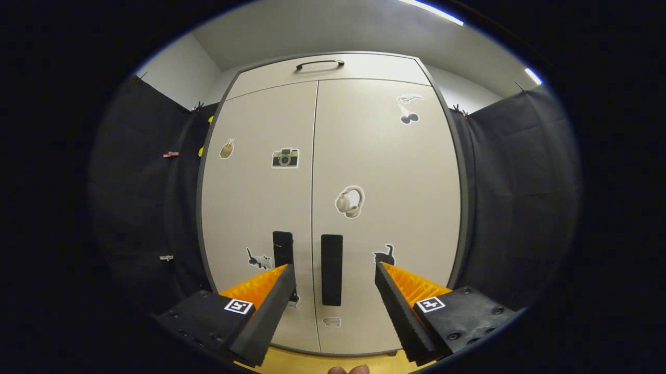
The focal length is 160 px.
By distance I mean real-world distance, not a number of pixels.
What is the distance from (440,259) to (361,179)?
0.240 meters

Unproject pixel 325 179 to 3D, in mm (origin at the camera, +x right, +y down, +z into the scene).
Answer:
(-12, -37, 259)

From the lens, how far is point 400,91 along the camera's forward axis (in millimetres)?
236

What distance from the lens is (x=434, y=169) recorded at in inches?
9.28

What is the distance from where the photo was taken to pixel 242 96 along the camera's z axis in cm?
29.3

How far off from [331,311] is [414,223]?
26.7 cm

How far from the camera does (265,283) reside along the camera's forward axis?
0.327 feet

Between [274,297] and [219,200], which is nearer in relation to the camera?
[274,297]

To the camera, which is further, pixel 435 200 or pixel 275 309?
pixel 435 200

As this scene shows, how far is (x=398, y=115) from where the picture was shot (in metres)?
0.241

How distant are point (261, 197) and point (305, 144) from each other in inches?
5.35

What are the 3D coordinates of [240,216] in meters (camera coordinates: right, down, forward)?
(-0.184, 0.039, 0.271)

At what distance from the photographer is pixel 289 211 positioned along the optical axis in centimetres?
26.2

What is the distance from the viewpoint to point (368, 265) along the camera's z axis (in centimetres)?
24.7

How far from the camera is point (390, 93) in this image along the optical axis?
24.0 centimetres

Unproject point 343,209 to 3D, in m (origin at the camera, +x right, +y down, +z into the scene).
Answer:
(0.016, 0.018, 0.254)

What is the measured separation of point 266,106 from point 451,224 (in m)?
0.489

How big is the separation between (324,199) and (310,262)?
12.8 cm

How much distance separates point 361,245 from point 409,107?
1.056 ft

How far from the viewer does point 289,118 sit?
0.868ft

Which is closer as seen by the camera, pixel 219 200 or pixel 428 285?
pixel 428 285
